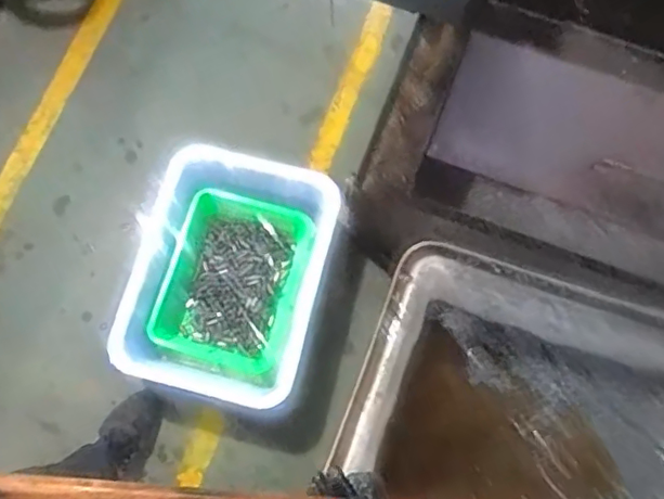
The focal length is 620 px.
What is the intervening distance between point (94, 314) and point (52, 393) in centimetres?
18.7

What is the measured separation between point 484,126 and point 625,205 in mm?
238

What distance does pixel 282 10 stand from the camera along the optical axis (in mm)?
1590

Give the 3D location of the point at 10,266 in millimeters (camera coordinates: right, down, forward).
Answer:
(-728, 39, 1391)

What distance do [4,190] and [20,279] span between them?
22.2 cm

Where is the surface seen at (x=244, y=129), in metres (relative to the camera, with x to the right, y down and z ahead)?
(-0.215, -0.290, 1.517)

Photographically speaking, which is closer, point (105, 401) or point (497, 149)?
point (497, 149)

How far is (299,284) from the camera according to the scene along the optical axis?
1.334m

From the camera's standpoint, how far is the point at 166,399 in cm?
124.9

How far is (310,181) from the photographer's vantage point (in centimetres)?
129.3

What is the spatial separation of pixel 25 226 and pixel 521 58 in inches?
44.35

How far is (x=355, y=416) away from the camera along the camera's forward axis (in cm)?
115.0

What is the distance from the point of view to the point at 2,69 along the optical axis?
152.4 cm

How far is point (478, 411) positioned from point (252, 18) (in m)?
1.092

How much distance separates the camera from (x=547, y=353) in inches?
49.54

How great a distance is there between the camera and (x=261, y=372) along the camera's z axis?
1279 mm

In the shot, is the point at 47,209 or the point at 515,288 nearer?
the point at 515,288

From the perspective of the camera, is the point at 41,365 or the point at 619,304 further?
the point at 41,365

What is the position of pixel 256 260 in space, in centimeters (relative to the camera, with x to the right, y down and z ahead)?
(-16.6, 2.6, 134.5)

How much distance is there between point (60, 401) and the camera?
50.84 inches

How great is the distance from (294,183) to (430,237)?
0.313m

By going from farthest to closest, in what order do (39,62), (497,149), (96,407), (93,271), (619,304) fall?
(39,62) > (93,271) > (96,407) > (619,304) > (497,149)

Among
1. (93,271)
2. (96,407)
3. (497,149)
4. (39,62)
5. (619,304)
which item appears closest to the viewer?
(497,149)
